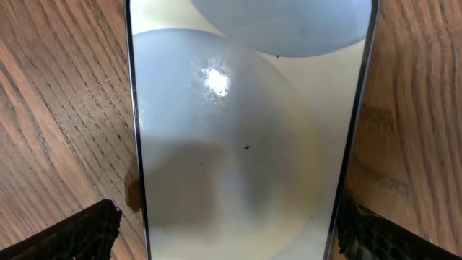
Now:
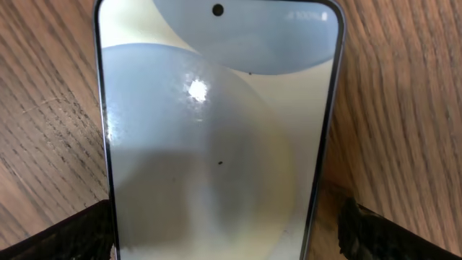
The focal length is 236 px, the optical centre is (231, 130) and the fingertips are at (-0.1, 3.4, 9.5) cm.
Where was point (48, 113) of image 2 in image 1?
[110, 91]
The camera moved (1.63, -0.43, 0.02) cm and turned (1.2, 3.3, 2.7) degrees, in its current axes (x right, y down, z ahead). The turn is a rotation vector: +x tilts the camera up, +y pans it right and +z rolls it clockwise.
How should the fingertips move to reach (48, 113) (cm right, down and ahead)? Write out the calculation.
Match in image 1: (110, 91)
Lens distortion: small
With the camera's turn undone = (110, 91) rotated by (-1.2, -3.3, -2.7) degrees = (91, 101)
Shift in x = 91 - 48 = 43 px
Pixels from centre = 91 - 231 = -140 px
Depth = (focal length * move right - pixels from centre * move ahead) / shift = (236 * 1.63 - (-140) * 0.02) / 43 = (384.68 - (-2.8)) / 43 = 387.48 / 43 = 9.0 cm
Right of the camera = (x - centre x) * depth / focal length = (48 - 231) * 9.0 / 236 = -7.0 cm
Down from the camera = (y - centre y) * depth / focal length = (113 - 130) * 9.0 / 236 = -0.6 cm
From the fingertips = (right, down, depth) - fingertips = (-7.0, -0.6, 9.0) - (-0.1, 3.4, 9.5) = (-6.9, -4.0, -0.5) cm
Would closing now pinch that exact spot? no
